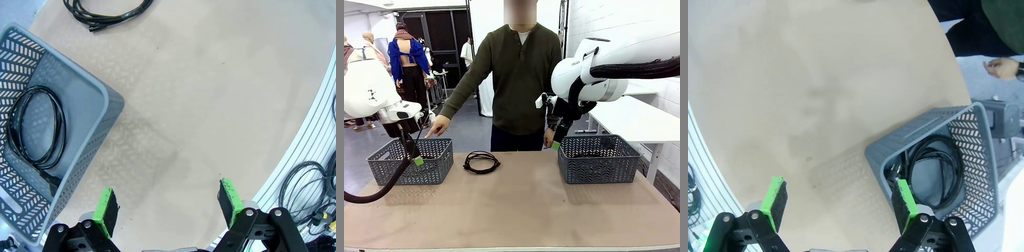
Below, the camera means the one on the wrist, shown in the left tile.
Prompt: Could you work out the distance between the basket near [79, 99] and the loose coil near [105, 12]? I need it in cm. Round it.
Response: 17cm

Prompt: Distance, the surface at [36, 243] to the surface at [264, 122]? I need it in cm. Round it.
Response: 46cm

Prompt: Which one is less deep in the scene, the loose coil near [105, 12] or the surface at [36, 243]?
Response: the surface at [36, 243]

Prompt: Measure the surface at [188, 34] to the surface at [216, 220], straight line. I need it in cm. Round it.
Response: 36cm

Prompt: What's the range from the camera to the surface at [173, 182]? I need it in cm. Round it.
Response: 34cm

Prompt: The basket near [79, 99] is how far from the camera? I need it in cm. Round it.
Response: 31cm

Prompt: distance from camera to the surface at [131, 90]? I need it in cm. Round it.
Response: 31cm

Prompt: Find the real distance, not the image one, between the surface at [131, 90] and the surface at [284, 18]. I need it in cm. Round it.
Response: 35cm

